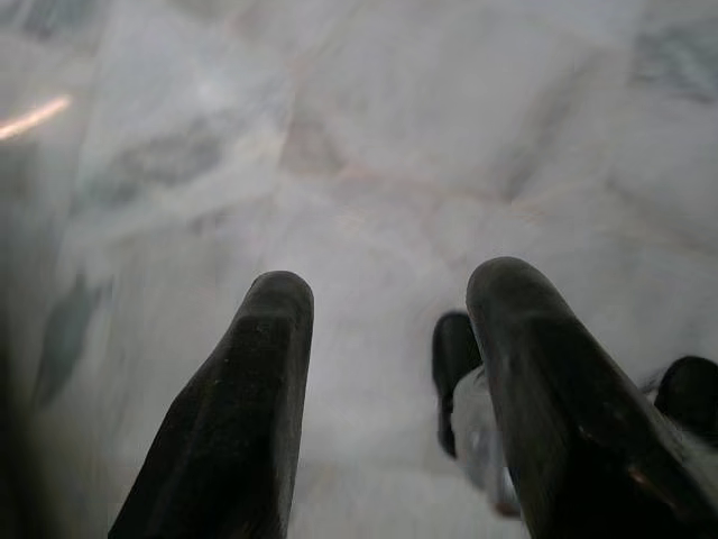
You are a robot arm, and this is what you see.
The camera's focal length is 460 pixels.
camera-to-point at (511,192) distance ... 62.6 cm
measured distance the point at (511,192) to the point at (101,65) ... 65.4 cm
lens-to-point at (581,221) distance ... 61.8 cm
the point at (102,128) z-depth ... 70.0 cm
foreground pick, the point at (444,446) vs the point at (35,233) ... the point at (444,446)
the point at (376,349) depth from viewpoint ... 63.1 cm
